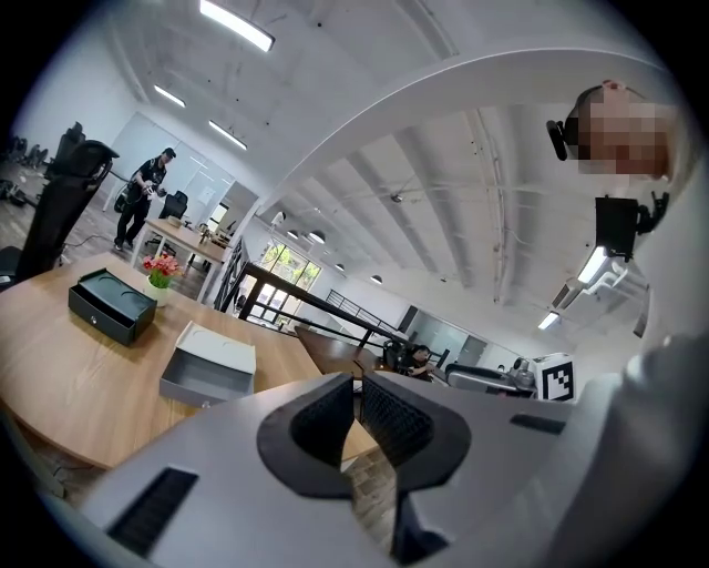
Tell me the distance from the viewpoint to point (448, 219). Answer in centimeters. Approx. 311.2cm
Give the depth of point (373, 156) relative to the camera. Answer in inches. Approx. 108.4in
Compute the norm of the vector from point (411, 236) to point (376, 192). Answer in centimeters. Approx. 159.5cm
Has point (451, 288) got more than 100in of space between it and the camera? Yes
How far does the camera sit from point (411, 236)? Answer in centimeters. Approx. 441.0cm
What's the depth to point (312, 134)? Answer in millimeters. Approx. 2596mm
